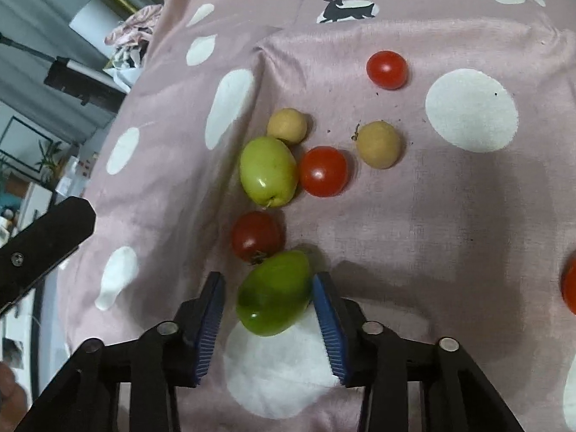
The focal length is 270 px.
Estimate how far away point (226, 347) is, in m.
0.137
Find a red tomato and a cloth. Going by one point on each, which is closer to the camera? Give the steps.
Red tomato: pixel (323, 168), depth: about 13.6 cm
Cloth: pixel (457, 242), depth: about 10.5 cm
Depths: 10.5 < 13.6
Closer to the camera: cloth
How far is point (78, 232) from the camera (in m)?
0.086
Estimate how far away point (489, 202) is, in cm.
10.2
